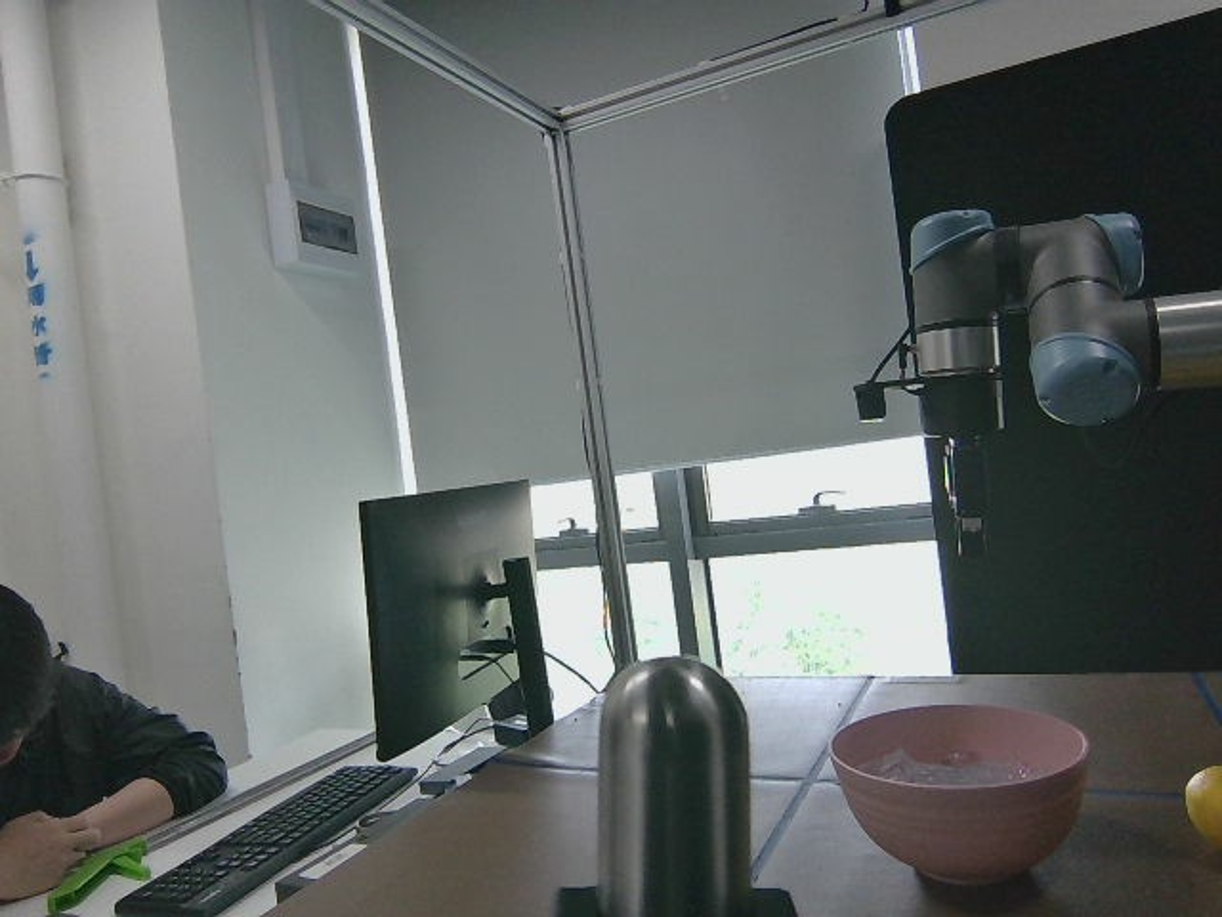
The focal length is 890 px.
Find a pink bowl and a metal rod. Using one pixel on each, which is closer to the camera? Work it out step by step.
Pink bowl: at (982, 830), depth ≈ 62.5 cm
Metal rod: at (608, 535), depth ≈ 144.4 cm
Depths: 62.5 < 144.4
Closer to the camera: pink bowl
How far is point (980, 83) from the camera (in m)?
2.185
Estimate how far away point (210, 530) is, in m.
2.344
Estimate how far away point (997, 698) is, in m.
1.114
